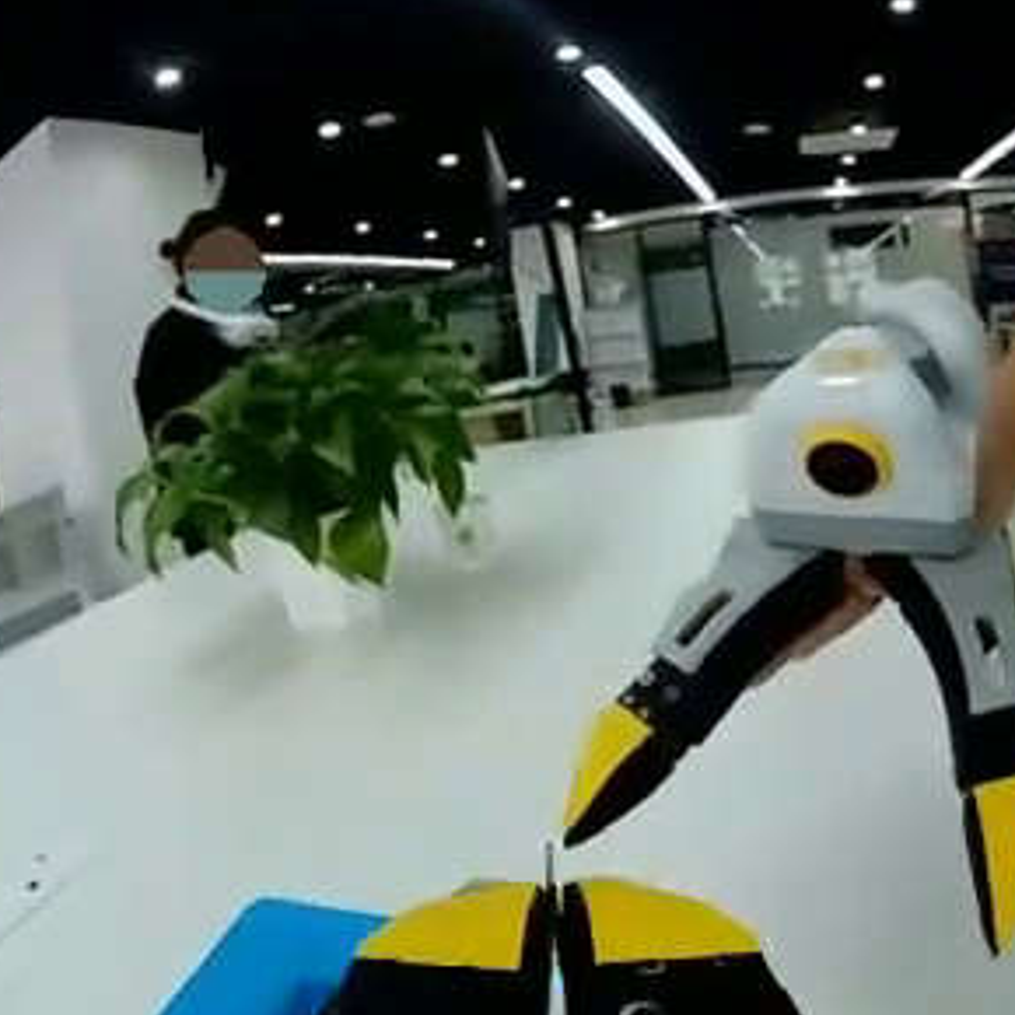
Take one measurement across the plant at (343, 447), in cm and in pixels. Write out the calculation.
True size ≈ 33.9 cm
Opposite edges: (210, 549), (469, 352)
Size in the image = √((469 - 210)² + (549 - 352)²) = 325 px
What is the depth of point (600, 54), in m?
3.61
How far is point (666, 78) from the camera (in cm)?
403.6
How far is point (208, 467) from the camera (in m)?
0.67
